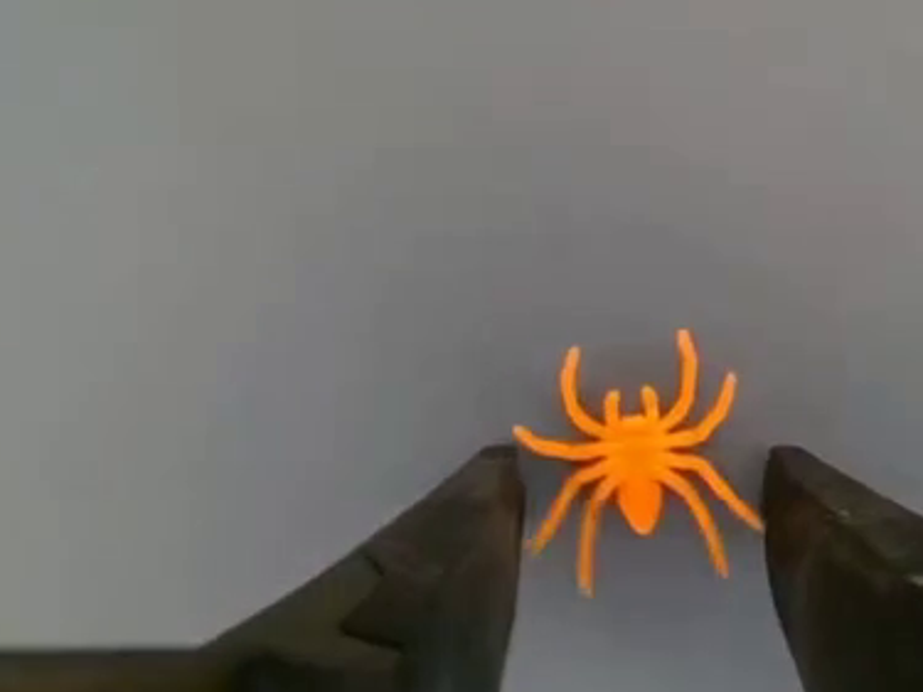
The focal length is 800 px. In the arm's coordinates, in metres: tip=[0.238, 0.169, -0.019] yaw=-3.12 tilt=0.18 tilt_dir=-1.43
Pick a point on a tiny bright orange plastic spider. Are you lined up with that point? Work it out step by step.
Tiny bright orange plastic spider: at (636, 456)
Where the gripper would land: (645, 486)
Gap right in the image: about -0.002 m
Gap up in the image: about 0.007 m
Image right, in the arm's axes = (cos(yaw), sin(yaw)) = (cos(-3.12), sin(-3.12)) = (-1.000, -0.022)
Image up, in the arm's axes = (-sin(yaw), cos(yaw)) = (0.022, -1.000)
Move = gap right * image right + gap up * image up = -0.002 * (-1.000, -0.022) + 0.007 * (0.022, -1.000) = (0.002, -0.007) m
Target = tip + move = (0.238, 0.169) + (0.002, -0.007) = (0.240, 0.162) m
Distance to move = sqrt(0.002^2 + (-0.007)^2) = 0.007 m
Lined up (within 0.02 m)? 0.007 < 0.02, so yes
